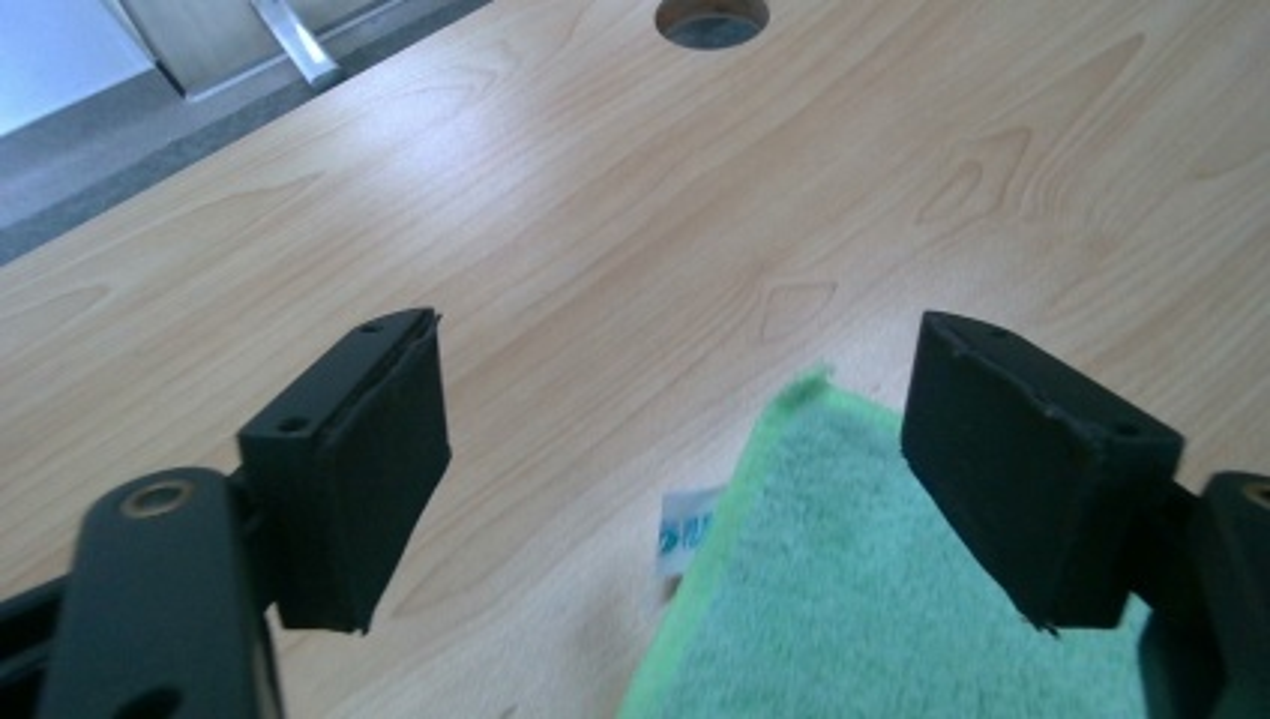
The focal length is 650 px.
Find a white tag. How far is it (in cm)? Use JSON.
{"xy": [684, 504], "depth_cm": 17.2}
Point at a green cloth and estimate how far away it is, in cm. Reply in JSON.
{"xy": [840, 615], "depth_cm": 15.4}
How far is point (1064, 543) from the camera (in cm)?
7.6
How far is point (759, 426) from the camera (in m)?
0.181
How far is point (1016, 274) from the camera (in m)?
0.198
